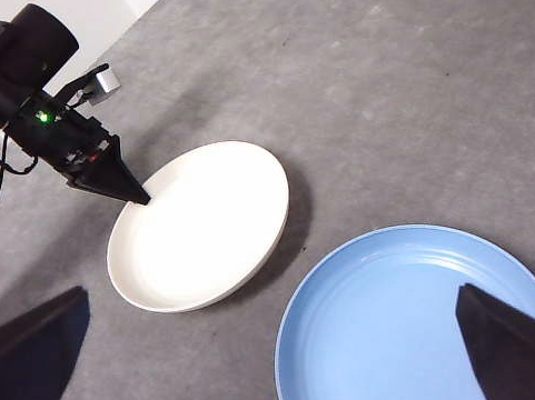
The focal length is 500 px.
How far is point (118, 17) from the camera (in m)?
1.48
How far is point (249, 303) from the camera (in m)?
0.45
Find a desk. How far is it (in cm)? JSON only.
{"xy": [441, 60], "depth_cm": 54.0}
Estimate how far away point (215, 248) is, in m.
0.48
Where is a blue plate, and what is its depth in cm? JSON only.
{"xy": [419, 339], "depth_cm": 36.9}
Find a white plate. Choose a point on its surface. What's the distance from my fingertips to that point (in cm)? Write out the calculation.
Where the fingertips would meet: at (276, 300), depth ≈ 12.3 cm
White plate: at (201, 228), depth ≈ 50.7 cm
Ahead = object depth - fingertip depth = 50.7 - 12.3 = 38.4 cm
Right of the fingertips ≈ -7.3 cm
Down from the fingertips ≈ 1.9 cm
Distance = √(ahead² + right² + down²) = √(38.4² + (-7.3)² + 1.9²) = 39.1 cm
